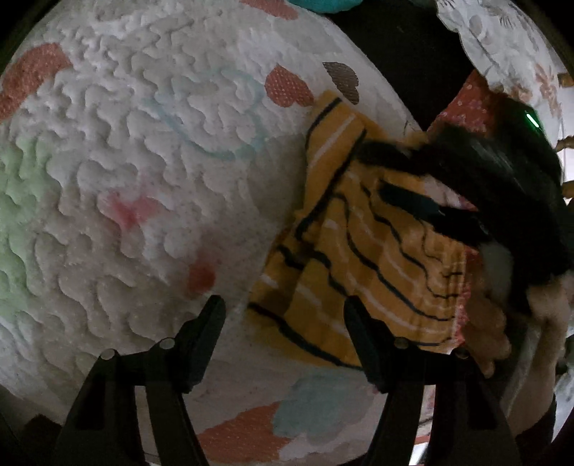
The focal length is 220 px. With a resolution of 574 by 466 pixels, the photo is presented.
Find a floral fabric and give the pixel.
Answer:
(502,47)

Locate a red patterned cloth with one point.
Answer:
(470,104)

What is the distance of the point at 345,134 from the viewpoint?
0.568 feet

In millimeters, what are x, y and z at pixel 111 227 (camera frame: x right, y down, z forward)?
(-90, -7, 88)

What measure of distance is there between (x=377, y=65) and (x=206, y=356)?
0.557 m

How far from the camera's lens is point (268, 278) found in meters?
0.136

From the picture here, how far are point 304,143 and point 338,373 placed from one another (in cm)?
21.2

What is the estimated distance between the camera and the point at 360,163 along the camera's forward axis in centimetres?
17.3

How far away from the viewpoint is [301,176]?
0.175 m

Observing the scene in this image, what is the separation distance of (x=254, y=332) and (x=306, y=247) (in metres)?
0.064

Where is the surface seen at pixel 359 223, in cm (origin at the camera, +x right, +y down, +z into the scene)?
(5.9, -1.4, 16.8)

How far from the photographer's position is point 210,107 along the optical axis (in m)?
0.133

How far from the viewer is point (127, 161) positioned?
0.096 m

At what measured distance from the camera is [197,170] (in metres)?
0.123

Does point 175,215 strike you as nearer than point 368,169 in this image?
Yes

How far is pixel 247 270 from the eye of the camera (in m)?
0.135

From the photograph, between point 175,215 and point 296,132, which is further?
point 296,132

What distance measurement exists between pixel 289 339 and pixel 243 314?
32 millimetres
